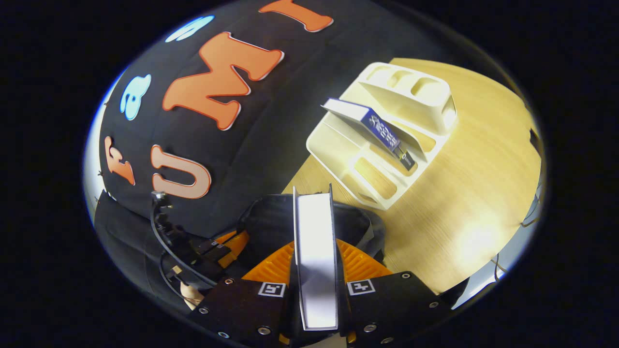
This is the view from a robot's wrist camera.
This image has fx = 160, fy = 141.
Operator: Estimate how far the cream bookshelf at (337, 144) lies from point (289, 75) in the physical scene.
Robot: They're about 12.5 in apart.
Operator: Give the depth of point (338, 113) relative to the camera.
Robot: 11.2 in, roughly.
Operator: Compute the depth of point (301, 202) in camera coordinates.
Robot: Its depth is about 5.9 in.
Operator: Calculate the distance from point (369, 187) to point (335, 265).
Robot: Approximately 15.2 in.
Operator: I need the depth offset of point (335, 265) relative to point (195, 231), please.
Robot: -25.7 in, approximately.
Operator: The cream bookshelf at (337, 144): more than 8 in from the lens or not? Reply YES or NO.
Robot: YES
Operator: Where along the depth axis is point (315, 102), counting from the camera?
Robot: About 20.8 in from the camera.
